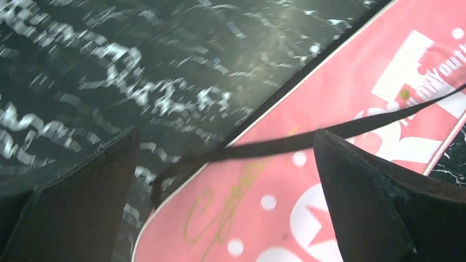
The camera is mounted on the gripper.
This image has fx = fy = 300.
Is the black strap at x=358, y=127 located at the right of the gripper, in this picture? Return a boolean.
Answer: True
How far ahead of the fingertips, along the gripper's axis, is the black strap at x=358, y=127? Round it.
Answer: Projected onto the approach axis, the distance from the fingertips to the black strap at x=358, y=127 comes to 11cm.
